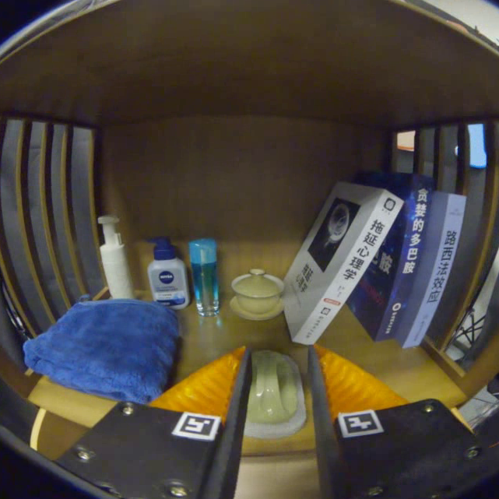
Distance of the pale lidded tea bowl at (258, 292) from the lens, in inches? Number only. 14.3
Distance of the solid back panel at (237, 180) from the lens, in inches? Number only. 15.9
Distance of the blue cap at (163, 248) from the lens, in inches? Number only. 14.2
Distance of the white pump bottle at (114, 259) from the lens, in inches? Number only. 13.6
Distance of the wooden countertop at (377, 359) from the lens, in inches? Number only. 11.8
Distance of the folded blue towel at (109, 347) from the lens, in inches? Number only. 8.2
